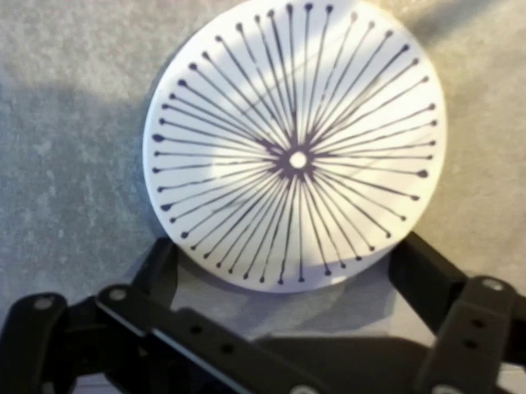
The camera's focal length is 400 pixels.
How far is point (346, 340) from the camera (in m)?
0.095
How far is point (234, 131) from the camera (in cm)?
13.6
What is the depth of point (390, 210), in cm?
14.5
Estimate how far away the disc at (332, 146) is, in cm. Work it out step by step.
Actual size ≈ 10.4 cm
Endpoints: (143, 144), (445, 148)
Size in the image = sqrt((445 - 143)^2 + (148 - 144)^2) = 302 px
Distance from the camera = focal length * actual size / size in the image = 400 * 10.4 / 302 = 13.8 cm
